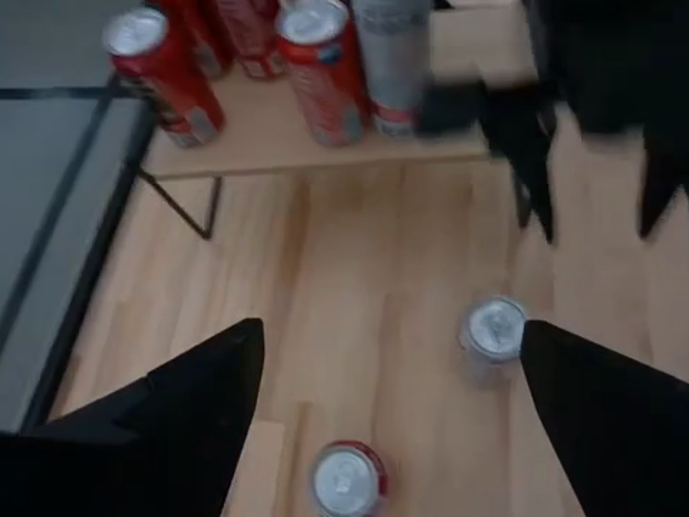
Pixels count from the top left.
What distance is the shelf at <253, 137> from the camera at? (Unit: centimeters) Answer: 48.7 centimetres
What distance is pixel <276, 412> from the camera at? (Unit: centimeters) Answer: 50.6 centimetres
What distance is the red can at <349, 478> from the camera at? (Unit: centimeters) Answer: 35.2 centimetres
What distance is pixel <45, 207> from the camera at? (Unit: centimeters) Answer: 183.3 centimetres
